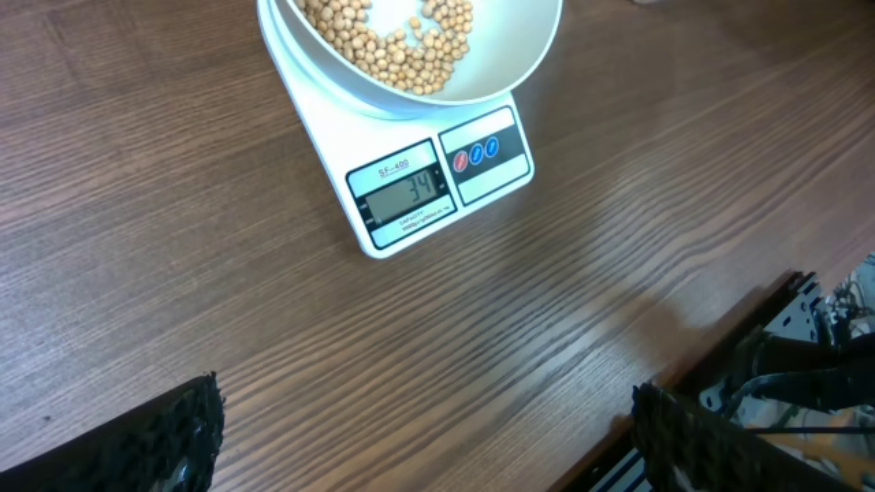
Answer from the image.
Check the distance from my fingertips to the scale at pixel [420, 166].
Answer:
0.225 metres
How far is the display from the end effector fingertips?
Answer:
0.215 metres
